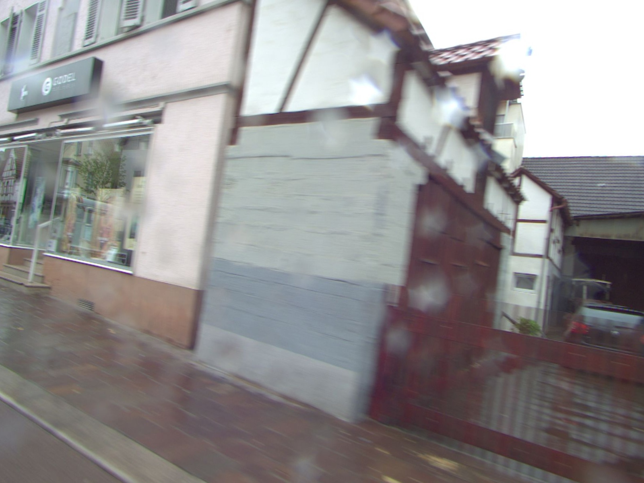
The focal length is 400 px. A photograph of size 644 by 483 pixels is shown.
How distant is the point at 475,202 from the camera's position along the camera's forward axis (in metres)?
6.50

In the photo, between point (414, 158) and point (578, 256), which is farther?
point (578, 256)

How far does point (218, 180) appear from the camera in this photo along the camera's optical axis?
5.46m

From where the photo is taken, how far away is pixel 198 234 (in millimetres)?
5384

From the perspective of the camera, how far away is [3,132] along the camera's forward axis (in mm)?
9401

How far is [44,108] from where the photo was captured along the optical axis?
8.40 m

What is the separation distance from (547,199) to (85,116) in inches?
553

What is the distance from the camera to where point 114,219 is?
7.45 metres

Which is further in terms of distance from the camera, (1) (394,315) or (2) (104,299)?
(2) (104,299)

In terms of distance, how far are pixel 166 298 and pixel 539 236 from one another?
13.1 m

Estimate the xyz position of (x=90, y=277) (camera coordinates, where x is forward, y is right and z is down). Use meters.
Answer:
(6.62, -3.87, 0.59)

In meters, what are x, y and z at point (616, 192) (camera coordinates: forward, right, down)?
(21.98, 16.15, -2.55)

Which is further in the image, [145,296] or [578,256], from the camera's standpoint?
[578,256]

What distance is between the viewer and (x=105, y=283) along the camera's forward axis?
6.37m

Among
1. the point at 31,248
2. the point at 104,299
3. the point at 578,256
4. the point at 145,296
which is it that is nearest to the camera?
the point at 145,296

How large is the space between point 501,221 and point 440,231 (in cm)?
349

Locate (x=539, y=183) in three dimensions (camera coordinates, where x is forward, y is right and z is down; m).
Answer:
(14.23, 7.75, -1.98)

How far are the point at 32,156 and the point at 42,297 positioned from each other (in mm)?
4695

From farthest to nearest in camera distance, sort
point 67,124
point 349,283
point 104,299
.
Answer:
point 67,124
point 104,299
point 349,283

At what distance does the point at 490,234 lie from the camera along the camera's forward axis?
7614 mm

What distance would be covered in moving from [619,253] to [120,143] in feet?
71.6

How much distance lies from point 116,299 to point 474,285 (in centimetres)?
597

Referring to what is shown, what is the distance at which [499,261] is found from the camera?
8610 millimetres
